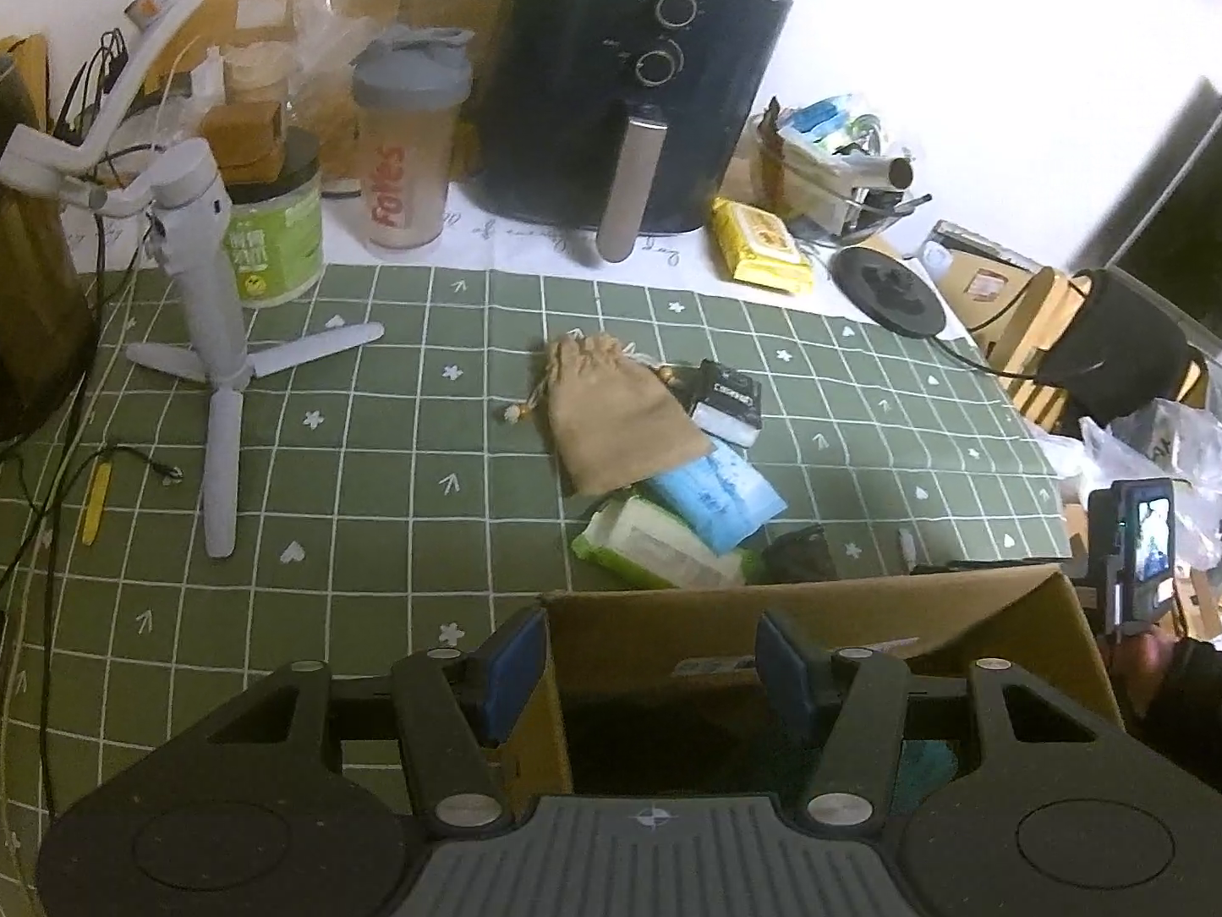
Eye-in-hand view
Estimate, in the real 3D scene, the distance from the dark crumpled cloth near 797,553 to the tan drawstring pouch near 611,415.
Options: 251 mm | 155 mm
155 mm
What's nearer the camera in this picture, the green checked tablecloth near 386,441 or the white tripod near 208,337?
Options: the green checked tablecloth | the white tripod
the white tripod
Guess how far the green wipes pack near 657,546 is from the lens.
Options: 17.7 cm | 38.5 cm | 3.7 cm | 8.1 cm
38.5 cm
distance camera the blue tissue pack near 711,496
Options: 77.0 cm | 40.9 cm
40.9 cm
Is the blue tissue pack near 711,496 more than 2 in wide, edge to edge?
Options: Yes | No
Yes
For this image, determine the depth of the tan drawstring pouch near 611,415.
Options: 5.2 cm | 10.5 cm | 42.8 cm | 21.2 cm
42.8 cm
